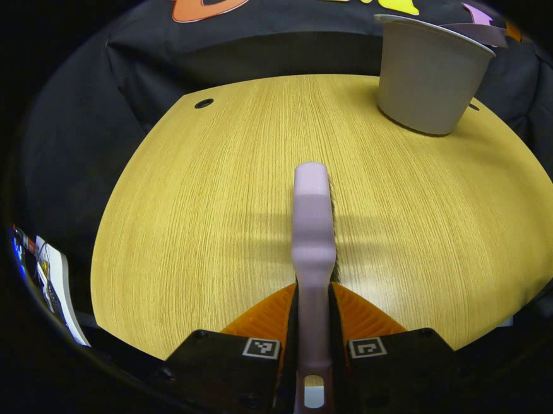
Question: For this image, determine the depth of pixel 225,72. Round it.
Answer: 42 cm

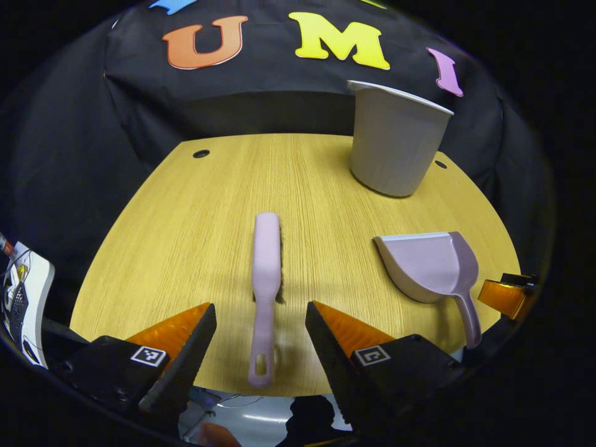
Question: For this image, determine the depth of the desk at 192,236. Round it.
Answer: 33 cm

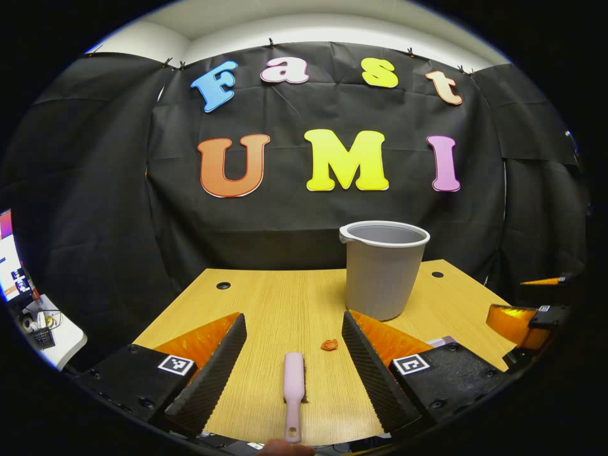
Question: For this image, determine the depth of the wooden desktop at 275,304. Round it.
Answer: 51 cm

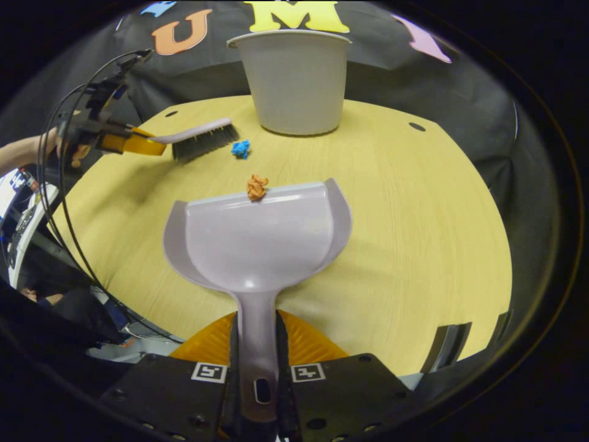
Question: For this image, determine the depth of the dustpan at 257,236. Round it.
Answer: 21 cm

